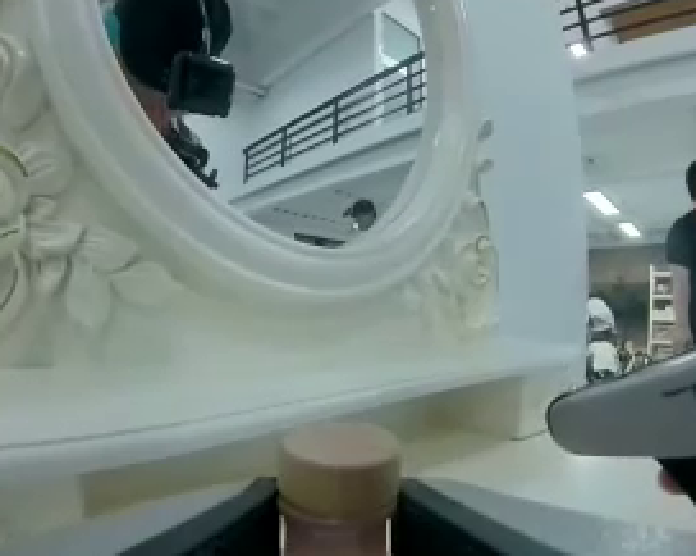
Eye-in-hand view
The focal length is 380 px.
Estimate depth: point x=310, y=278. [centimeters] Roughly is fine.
I'd say 32 centimeters.

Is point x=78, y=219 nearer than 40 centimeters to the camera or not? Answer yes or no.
yes

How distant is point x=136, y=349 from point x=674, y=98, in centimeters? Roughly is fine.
I'd say 351 centimeters.

